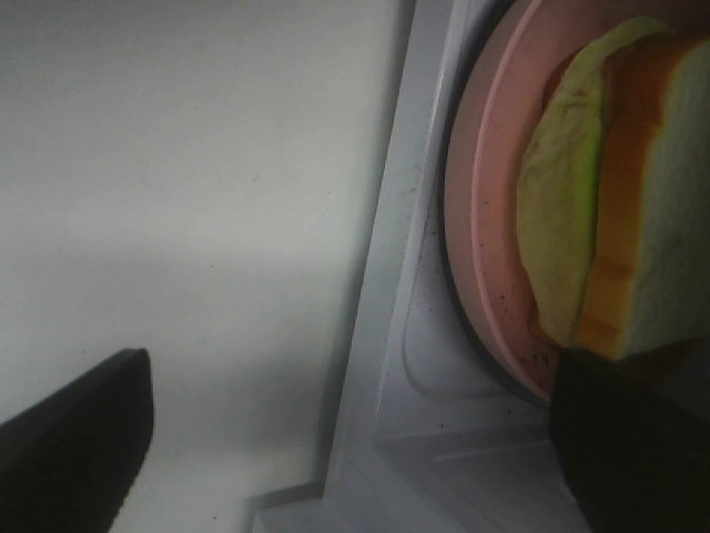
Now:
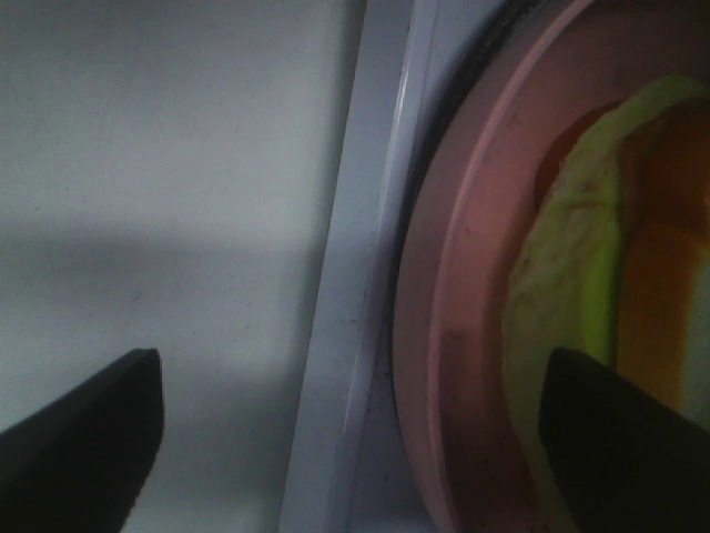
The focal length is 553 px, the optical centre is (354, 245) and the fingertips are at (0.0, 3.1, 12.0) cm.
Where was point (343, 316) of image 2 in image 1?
[404, 189]
